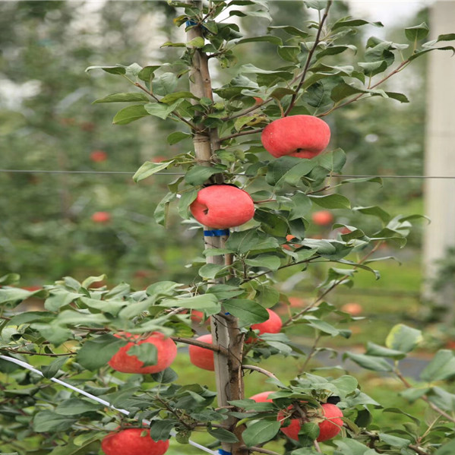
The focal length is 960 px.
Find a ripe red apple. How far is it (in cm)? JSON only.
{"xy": [133, 447], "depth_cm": 121.4}
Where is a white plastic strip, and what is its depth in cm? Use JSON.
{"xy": [120, 409], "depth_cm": 121.3}
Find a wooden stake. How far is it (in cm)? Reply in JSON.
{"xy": [221, 320], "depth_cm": 122.0}
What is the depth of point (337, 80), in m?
1.178
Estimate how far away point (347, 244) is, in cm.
120.9
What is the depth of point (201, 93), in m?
1.196
